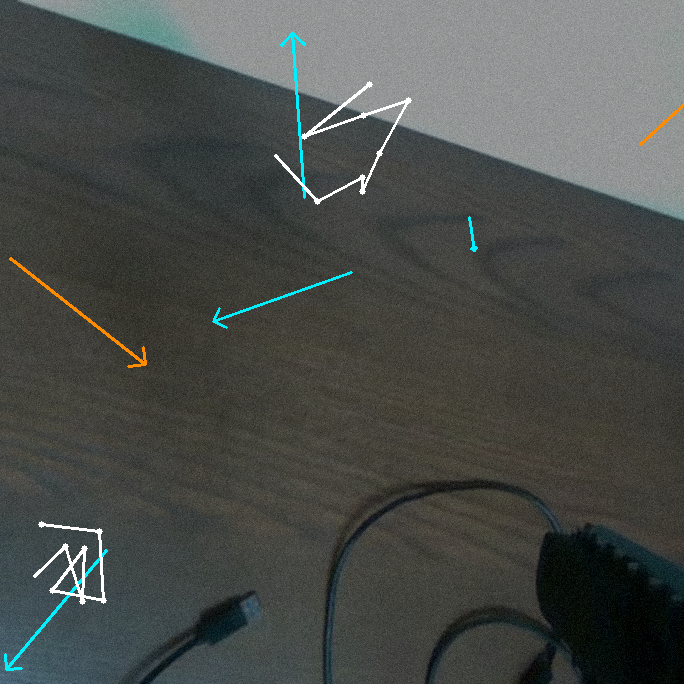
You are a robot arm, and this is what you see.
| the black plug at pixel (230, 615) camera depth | 39 cm |
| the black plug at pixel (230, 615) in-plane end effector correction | 2 cm left, then 25 cm down |
